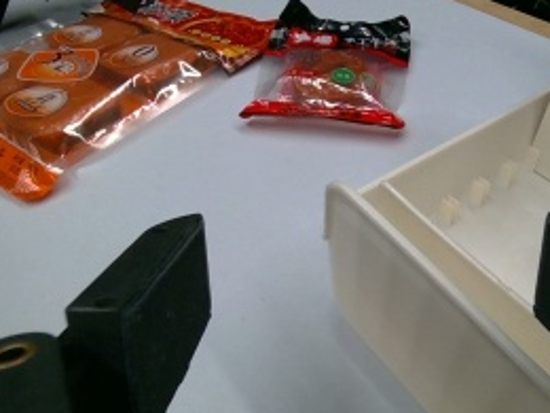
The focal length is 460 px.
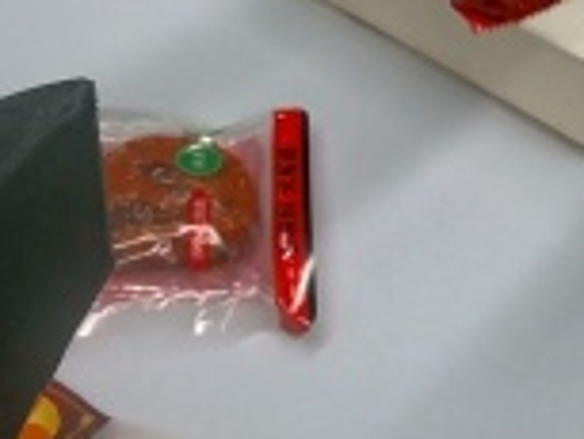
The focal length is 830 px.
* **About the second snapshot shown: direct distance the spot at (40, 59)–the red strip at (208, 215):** 13.9 centimetres.
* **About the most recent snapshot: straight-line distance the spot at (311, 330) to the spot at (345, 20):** 18.2 centimetres.
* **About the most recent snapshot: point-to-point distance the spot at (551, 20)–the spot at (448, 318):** 19.5 centimetres.
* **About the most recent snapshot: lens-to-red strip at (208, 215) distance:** 29.7 centimetres.
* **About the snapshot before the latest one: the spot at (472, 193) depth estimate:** 24.0 centimetres.
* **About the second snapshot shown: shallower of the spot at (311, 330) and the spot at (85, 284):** The spot at (85, 284).
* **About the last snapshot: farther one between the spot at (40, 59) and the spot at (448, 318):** The spot at (40, 59).
